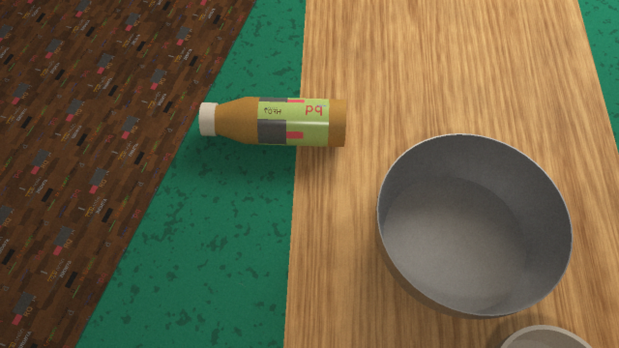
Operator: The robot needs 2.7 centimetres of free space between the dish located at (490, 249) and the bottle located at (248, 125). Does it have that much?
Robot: Yes.
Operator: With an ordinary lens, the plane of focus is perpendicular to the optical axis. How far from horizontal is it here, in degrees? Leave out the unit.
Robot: 26
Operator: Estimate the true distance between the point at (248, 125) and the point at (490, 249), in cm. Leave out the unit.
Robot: 23.0
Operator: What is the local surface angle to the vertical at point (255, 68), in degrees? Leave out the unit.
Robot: 90
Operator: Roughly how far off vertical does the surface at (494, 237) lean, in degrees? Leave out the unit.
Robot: 90
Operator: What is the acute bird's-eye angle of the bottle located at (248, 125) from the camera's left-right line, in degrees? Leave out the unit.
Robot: 2
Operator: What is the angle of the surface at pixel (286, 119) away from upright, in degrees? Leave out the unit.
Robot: 63
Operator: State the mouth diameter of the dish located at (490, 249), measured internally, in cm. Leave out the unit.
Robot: 14.2
